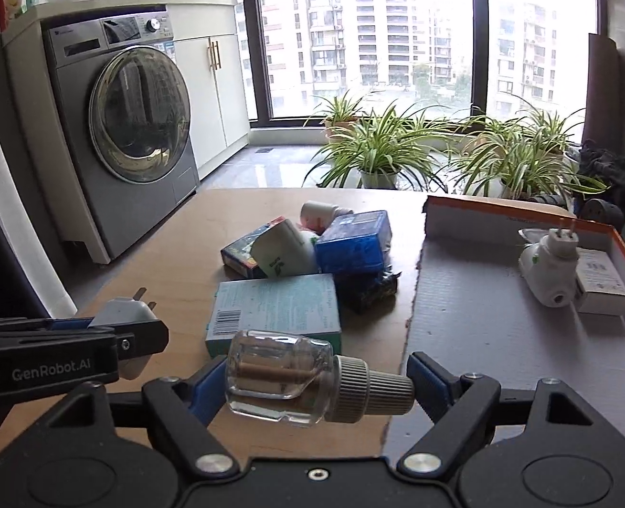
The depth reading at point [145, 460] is 5.1cm.
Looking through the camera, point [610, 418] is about 17.0cm away.
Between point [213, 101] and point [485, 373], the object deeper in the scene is point [213, 101].
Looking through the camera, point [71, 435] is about 5.4cm away.
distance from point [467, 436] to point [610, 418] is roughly 23.0cm
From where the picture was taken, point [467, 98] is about 163.6cm away.
